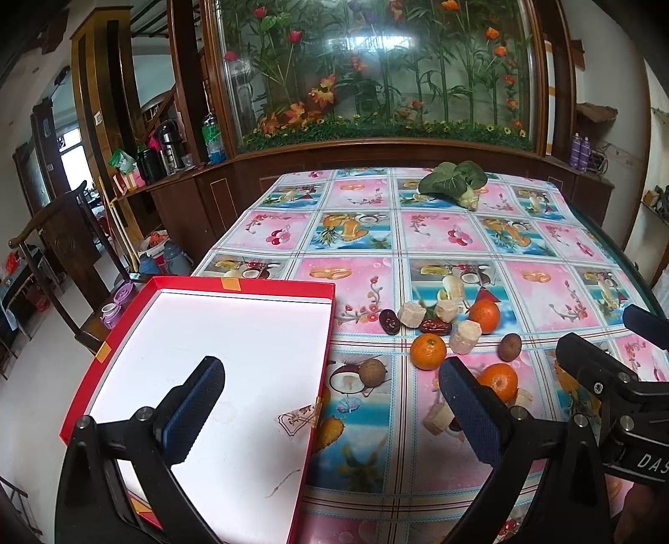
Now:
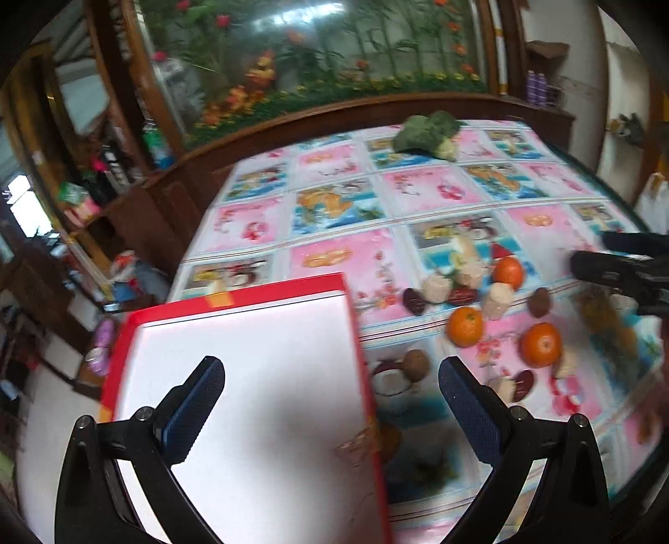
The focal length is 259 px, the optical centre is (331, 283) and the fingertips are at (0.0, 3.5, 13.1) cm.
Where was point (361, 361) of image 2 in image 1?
[327, 358]
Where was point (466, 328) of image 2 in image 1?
[424, 351]
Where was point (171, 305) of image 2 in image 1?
[189, 279]
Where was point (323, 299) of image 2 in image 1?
[314, 304]
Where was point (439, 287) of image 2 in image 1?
[411, 313]
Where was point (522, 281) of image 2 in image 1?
[497, 325]
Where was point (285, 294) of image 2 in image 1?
[283, 292]
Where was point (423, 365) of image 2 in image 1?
[379, 376]
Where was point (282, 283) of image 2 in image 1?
[283, 282]
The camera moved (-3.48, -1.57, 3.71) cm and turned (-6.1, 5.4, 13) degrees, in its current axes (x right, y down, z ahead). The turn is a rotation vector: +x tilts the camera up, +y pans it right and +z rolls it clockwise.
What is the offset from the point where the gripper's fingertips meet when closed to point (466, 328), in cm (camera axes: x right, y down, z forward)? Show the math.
Match in image 1: (424, 351)
Lens distortion: too large to triangulate
Depth ≈ 17.4 cm
Right of the camera ≈ 10.1 cm
Down from the camera ≈ 3.4 cm
Offset = (right, down, depth) - fingertips = (10.1, 3.4, 17.4) - (0.0, 3.5, 13.1) = (10.1, -0.1, 4.3) cm
Would closing now pinch that exact spot? no
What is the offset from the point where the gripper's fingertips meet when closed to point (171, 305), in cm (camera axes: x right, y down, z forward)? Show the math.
Match in image 1: (189, 279)
Lens distortion: large, but it has little effect on this depth
With the camera's turn undone = (189, 279) rotated by (6.1, -5.4, -13) degrees = (155, 287)
Shift in y = 287 - 305 = -18 px
Pixels from centre = 287 - 283 = 4 px
Depth = (focal length · move down - pixels from centre · move ahead) / shift = (259 · (-1.57) - 4 · 3.71) / (-18) = (-406.63 - 14.84) / (-18) = -421.47 / (-18) = 23.4 cm
Right of the camera ≈ -16.9 cm
Down from the camera ≈ 2.4 cm
Offset = (right, down, depth) - fingertips = (-16.9, 2.4, 23.4) - (0.0, 3.5, 13.1) = (-16.9, -1.1, 10.3) cm
Would closing now pinch that exact spot? no
